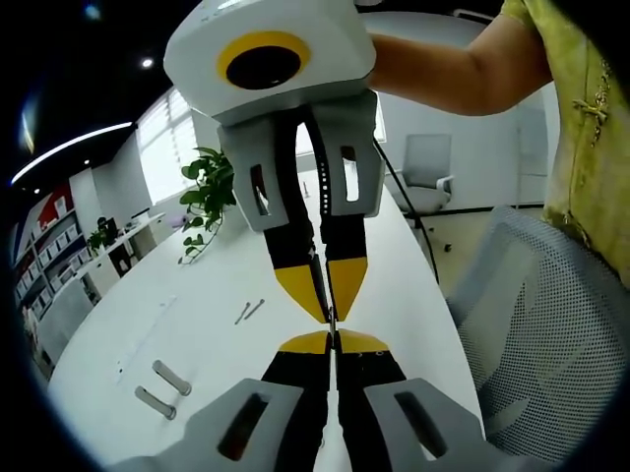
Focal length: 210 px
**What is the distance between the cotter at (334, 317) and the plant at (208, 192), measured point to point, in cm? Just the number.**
66.3

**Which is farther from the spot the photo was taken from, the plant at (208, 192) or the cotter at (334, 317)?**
plant

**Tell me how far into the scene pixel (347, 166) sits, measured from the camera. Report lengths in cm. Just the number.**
9.6

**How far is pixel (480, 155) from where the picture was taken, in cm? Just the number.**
174.7

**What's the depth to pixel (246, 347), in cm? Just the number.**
26.0

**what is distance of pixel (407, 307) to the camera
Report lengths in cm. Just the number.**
27.8

